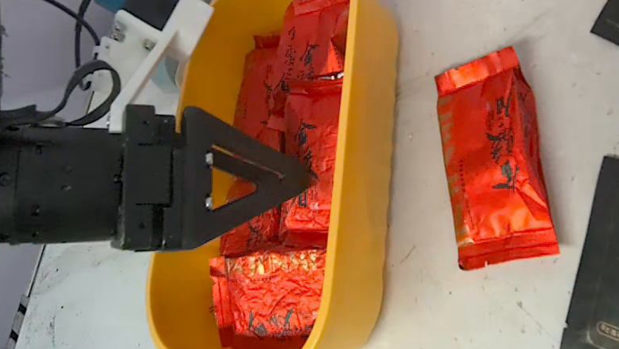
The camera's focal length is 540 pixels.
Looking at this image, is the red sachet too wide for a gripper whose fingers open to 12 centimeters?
no
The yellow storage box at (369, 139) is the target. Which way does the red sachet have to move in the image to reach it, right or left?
left
